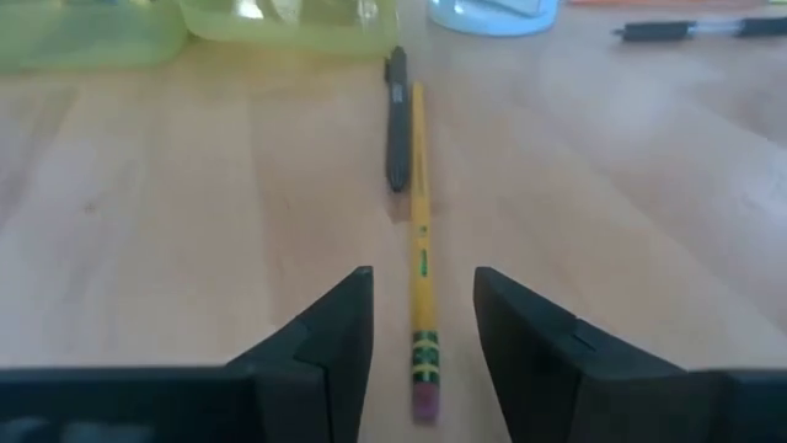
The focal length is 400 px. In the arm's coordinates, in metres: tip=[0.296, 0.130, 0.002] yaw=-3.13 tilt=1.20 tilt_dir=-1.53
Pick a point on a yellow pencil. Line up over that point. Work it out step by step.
Yellow pencil: at (422, 283)
Where the gripper would land: (430, 319)
Error right in the image ≈ -0.002 m
Error up in the image ≈ 0.013 m
Image right, in the arm's axes = (cos(yaw), sin(yaw)) = (cos(-3.13), sin(-3.13)) = (-1.000, -0.012)
Image up, in the arm's axes = (-sin(yaw), cos(yaw)) = (0.012, -1.000)
Move = error right × image right + error up × image up = -0.002 × (-1.000, -0.012) + 0.013 × (0.012, -1.000) = (0.002, -0.013) m
Goal = tip + move = (0.296, 0.130) + (0.002, -0.013) = (0.298, 0.117) m
Distance to move = √(0.002² + (-0.013)²) = 0.013 m
Already lined up (within 0.02 m)? 0.013 < 0.02, so yes
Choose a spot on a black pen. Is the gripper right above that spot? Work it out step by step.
Black pen: at (396, 117)
Where the gripper would land: (430, 319)
Error right in the image ≈ -0.010 m
Error up in the image ≈ 0.116 m
Image right, in the arm's axes = (cos(yaw), sin(yaw)) = (cos(-3.13), sin(-3.13)) = (-1.000, -0.012)
Image up, in the arm's axes = (-sin(yaw), cos(yaw)) = (0.012, -1.000)
Move = error right × image right + error up × image up = -0.010 × (-1.000, -0.012) + 0.116 × (0.012, -1.000) = (0.011, -0.116) m
Goal = tip + move = (0.296, 0.130) + (0.011, -0.116) = (0.307, 0.014) m
Distance to move = √(0.011² + (-0.116)²) = 0.117 m
Lined up (within 0.02 m)? 0.117 ≥ 0.02, so no
